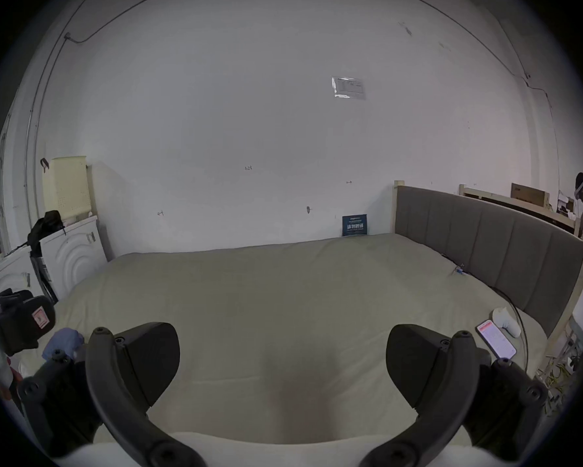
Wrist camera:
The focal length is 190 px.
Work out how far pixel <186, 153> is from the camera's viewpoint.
about 94.3 centimeters
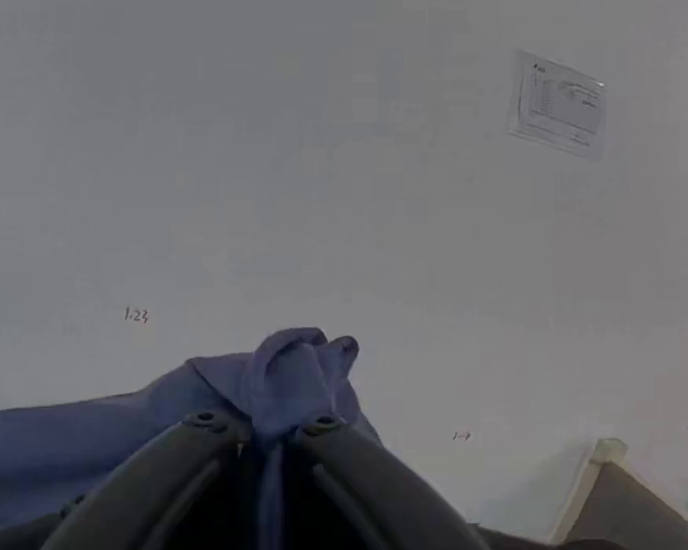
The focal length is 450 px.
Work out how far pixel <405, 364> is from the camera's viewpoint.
about 76.1 centimeters
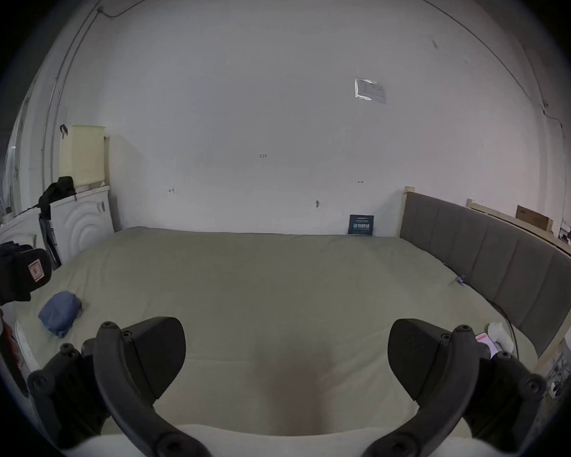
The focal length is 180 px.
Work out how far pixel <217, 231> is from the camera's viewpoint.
about 115.2 centimeters
